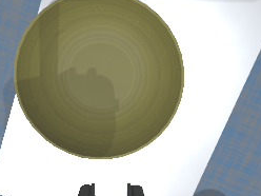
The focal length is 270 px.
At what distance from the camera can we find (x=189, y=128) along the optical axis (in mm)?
353

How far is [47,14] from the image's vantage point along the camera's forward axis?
0.281 meters

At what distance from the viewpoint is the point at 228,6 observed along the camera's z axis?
0.321 m

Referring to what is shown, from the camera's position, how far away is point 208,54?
0.333 metres

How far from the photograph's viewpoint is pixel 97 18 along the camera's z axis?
306 millimetres

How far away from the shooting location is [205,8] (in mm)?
321
